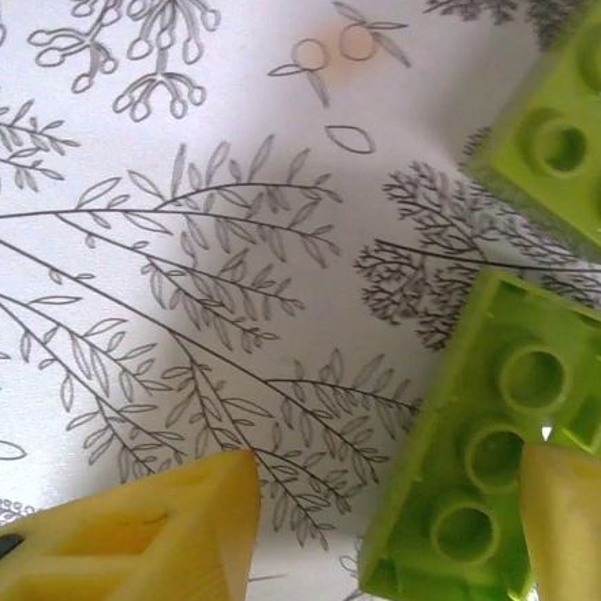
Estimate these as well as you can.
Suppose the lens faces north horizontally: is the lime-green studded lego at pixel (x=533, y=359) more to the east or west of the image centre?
East

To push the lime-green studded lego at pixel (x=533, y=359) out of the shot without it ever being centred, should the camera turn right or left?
Left

